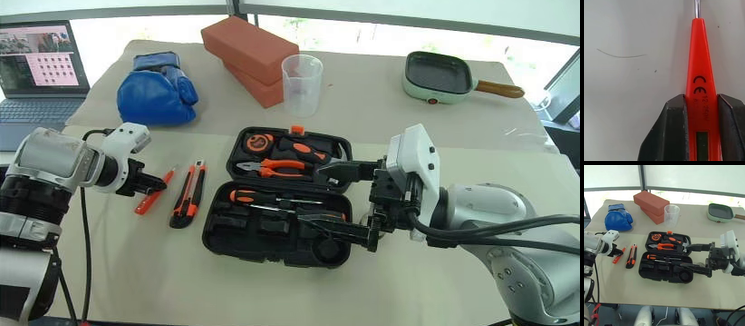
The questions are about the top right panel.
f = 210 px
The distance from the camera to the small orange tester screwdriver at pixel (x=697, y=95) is 9 centimeters.
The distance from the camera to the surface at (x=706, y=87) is 9 centimeters.
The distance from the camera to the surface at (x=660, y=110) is 10 centimeters.
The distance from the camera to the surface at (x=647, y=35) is 10 centimeters.
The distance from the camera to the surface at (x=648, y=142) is 7 centimeters.
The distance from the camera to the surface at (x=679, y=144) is 6 centimeters.
